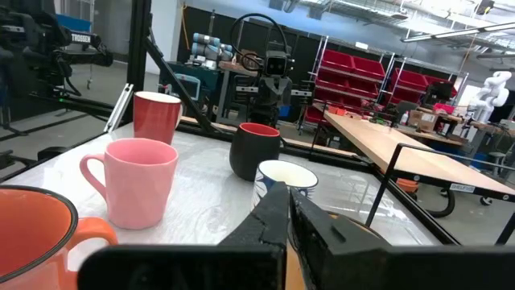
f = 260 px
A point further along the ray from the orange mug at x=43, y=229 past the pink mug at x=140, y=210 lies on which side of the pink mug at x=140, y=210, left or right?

right

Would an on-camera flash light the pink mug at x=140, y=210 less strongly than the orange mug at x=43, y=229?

yes

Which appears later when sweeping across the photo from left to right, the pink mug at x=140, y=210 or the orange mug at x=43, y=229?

the pink mug

